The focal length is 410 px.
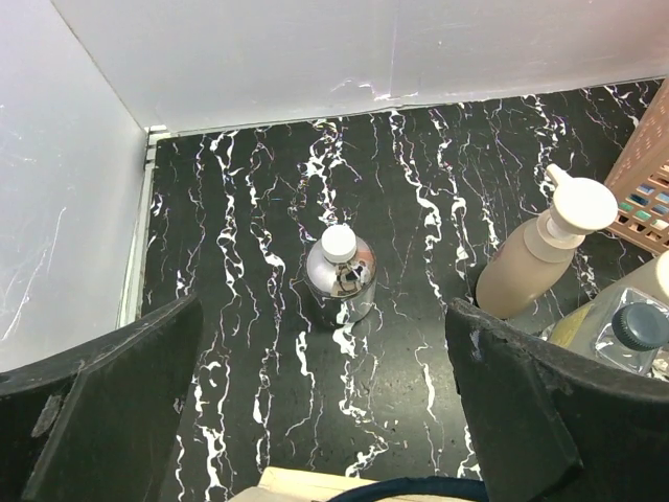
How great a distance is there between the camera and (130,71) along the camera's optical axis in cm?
56.2

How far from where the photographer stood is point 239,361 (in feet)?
1.615

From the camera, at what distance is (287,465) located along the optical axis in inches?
17.39

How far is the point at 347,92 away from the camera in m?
0.629

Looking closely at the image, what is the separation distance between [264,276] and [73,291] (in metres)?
0.221

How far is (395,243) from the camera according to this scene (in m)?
0.543

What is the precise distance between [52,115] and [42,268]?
174 mm

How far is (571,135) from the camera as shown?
23.50 inches

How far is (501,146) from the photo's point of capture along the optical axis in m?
0.596

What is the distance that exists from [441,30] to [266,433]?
55.9cm

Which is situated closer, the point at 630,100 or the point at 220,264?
the point at 220,264

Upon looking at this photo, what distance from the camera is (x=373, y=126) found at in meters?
0.628

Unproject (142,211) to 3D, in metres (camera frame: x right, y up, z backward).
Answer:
(-0.268, 0.061, -0.593)

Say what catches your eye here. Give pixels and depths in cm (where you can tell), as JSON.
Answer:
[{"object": "silver bottle", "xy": [341, 280], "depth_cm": 39.8}, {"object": "clear glass bottle", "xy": [627, 329]}, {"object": "cream cap", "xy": [584, 205], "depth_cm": 31.9}]

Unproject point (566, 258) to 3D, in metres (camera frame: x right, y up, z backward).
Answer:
(0.217, -0.005, -0.368)

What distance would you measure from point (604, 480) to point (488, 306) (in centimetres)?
43.4

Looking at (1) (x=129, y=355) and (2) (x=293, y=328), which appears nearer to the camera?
(1) (x=129, y=355)
